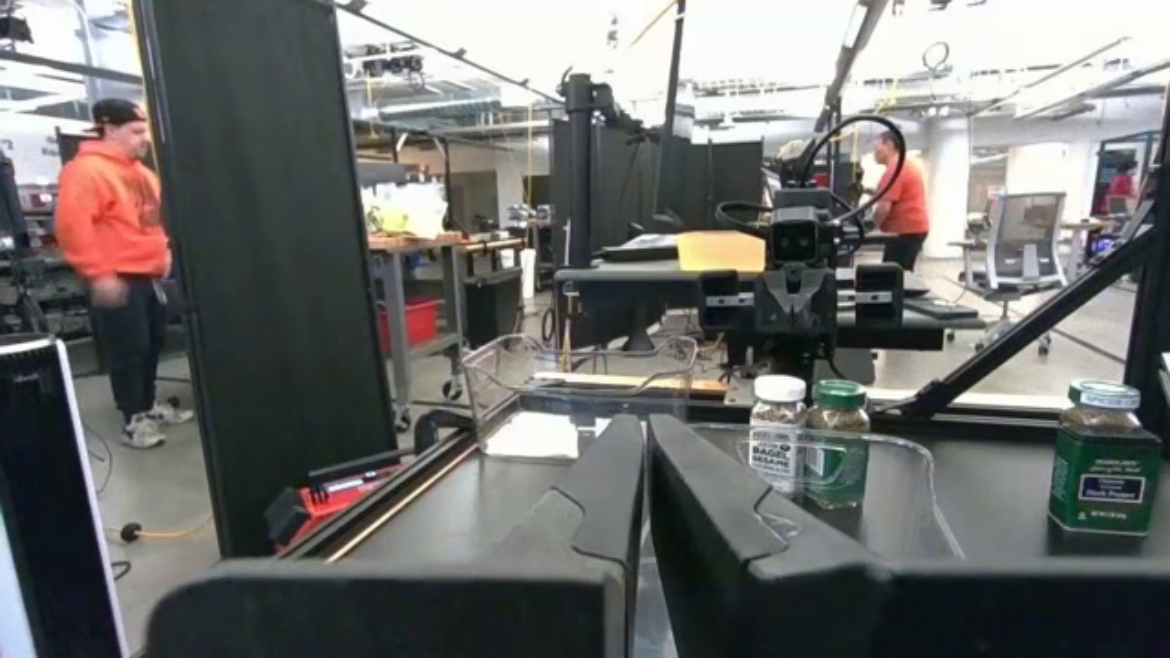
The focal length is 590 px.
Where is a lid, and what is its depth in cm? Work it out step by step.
Position in the image: (777, 386)
Edges: (754, 388), (805, 388)
Size in the image = 805 − 754 = 51 px
True size ≈ 4.4 cm
Depth = focal length × true size ÷ size in the image = 590 × 4.4 ÷ 51 = 50.9 cm
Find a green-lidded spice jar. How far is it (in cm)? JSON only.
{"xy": [1106, 466], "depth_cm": 46.2}
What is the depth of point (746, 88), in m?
4.034
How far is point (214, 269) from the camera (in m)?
1.455
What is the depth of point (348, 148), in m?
1.708
